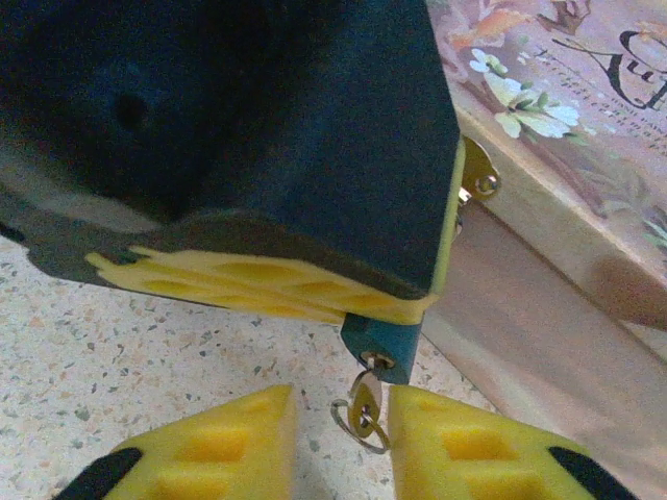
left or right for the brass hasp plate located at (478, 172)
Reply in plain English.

To center on the brass hasp plate located at (478, 172), the arm must translate right.

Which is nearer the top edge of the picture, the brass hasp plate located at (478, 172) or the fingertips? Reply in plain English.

The brass hasp plate located at (478, 172) is closer to the top edge than the fingertips.

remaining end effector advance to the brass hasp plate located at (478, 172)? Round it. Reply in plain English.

The axial distance from the jaws to the brass hasp plate located at (478, 172) is 3 cm.

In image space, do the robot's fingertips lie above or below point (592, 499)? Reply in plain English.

In the photo, the robot's fingertips are above point (592, 499).

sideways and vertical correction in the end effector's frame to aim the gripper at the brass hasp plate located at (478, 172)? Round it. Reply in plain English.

The alignment correction needed for the brass hasp plate located at (478, 172) in the gripper's own frame is 3 cm right and 5 cm up.

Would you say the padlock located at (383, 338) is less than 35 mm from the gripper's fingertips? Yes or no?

yes

